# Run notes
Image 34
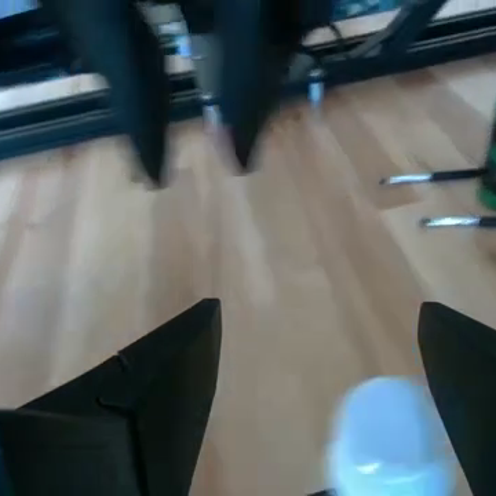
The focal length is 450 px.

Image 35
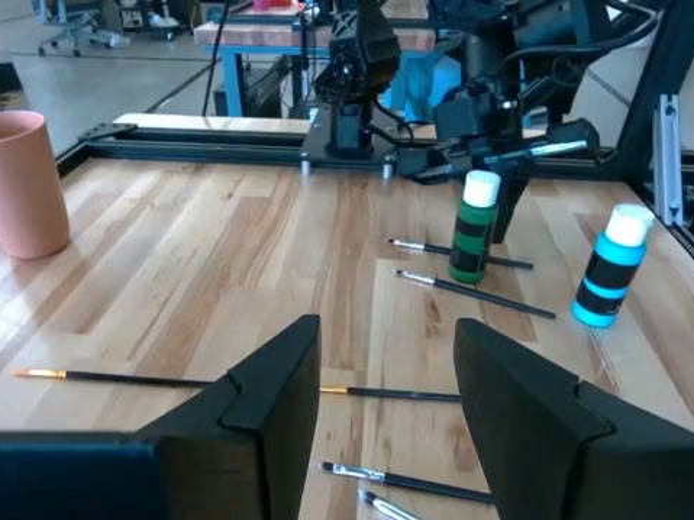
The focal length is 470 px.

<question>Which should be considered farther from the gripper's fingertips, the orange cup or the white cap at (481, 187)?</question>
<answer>The orange cup.</answer>
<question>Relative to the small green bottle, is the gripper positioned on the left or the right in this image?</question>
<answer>Left.</answer>
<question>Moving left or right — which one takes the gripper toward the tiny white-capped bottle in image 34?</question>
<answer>Right.</answer>
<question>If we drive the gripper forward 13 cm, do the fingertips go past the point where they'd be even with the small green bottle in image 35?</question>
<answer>No.</answer>
